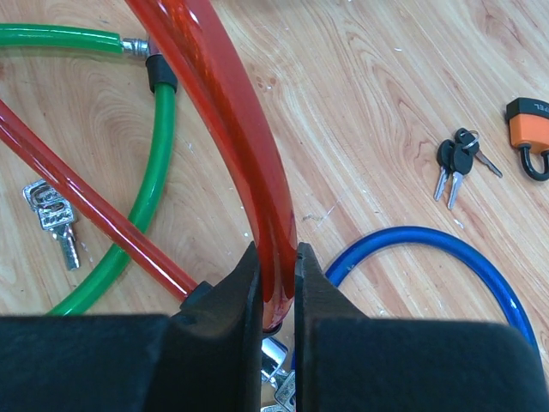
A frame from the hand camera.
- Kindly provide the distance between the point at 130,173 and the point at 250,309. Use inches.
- about 6.9 in
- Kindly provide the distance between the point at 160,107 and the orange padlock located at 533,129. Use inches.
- about 12.0 in
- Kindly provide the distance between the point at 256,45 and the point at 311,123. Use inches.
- about 3.1 in
